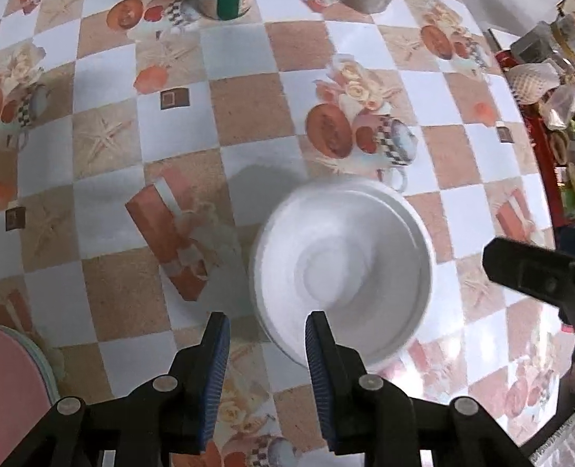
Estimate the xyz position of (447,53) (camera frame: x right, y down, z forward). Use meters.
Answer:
(0.188, -0.207, 0.298)

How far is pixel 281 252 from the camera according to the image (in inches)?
8.03

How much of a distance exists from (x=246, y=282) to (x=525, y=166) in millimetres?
333

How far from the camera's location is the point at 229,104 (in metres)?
0.246

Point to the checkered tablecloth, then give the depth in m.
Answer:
[243, 103], 0.248 m

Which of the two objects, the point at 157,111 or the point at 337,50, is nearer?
the point at 157,111

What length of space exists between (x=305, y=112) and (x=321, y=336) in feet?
0.673

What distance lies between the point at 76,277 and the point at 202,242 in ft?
0.341

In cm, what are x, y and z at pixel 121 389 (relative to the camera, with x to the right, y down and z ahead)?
(-12.5, 11.9, 20.2)

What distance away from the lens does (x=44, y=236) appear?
0.205m

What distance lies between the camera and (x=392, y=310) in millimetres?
225

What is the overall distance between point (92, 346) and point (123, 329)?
0.101 ft

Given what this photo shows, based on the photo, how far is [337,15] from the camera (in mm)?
280

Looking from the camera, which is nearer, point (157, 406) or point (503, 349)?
point (157, 406)

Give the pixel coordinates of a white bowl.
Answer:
(343, 271)

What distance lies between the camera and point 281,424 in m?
0.222

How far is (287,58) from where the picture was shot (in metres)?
0.262

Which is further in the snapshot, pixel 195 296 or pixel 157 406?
pixel 195 296

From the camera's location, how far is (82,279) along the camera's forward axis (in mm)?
208
